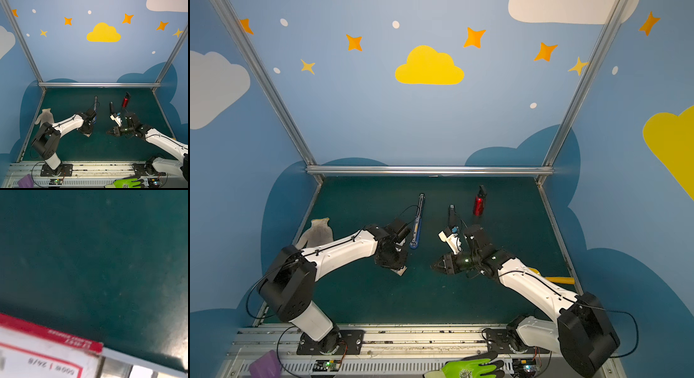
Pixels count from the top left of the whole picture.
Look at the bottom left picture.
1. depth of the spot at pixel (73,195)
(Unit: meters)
0.107 m
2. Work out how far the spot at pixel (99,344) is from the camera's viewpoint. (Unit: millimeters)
117 mm
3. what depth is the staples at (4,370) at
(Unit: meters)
0.115 m
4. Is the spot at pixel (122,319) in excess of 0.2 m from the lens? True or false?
false
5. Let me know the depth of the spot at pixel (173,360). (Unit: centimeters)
11.4 cm
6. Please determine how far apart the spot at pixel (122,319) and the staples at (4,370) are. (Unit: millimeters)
54 mm
